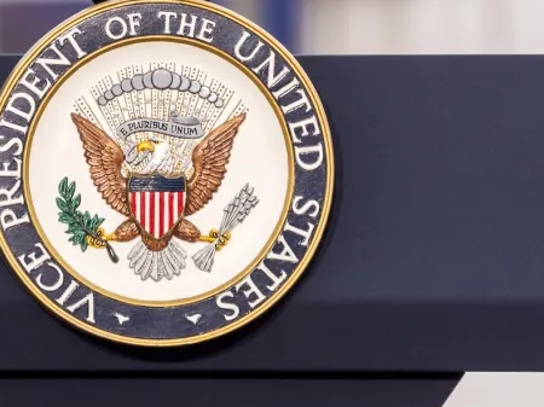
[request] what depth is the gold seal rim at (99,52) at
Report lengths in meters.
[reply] Roughly 1.166 meters from the viewpoint.
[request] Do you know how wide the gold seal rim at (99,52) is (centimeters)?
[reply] About 21.3 centimeters across.
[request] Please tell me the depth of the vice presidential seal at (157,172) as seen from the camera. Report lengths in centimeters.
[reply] It's about 116.8 centimeters away.
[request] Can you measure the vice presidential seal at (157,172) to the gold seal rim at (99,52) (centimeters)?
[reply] Roughly 8.1 centimeters.
